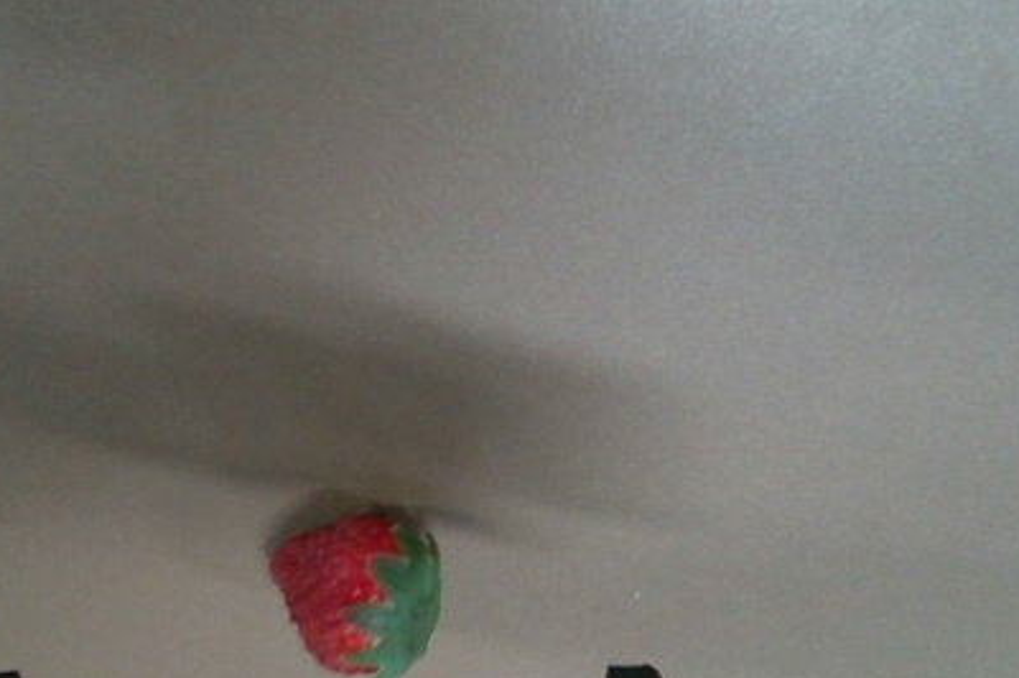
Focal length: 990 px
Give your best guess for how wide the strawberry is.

30 millimeters.

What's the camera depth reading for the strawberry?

186 millimeters.

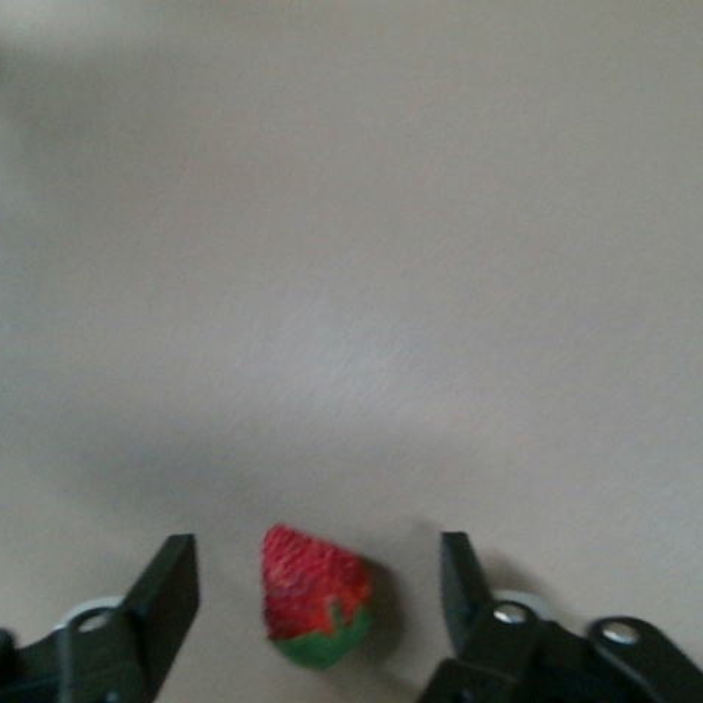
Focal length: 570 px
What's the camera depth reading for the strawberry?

158 millimeters.

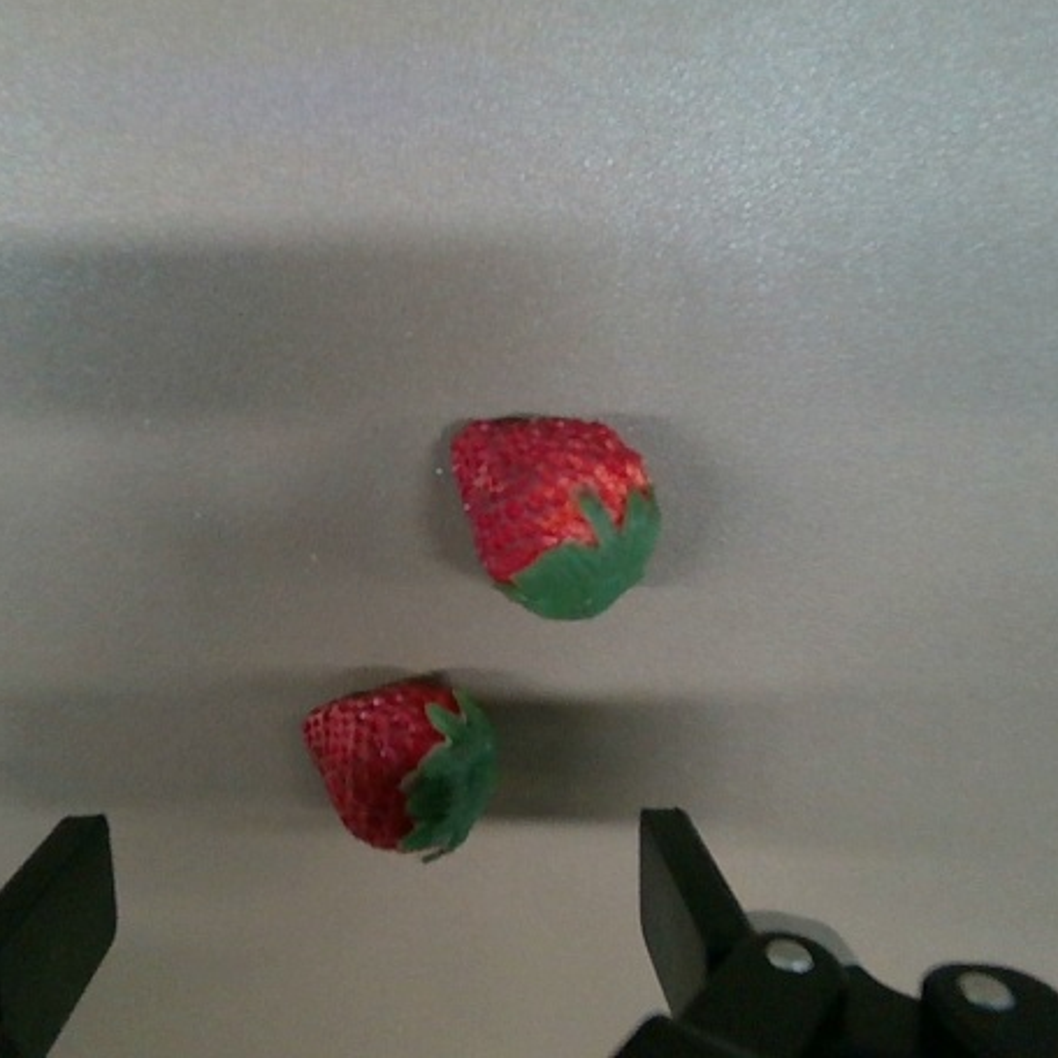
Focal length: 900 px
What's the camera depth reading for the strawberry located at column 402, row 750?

155 millimeters.

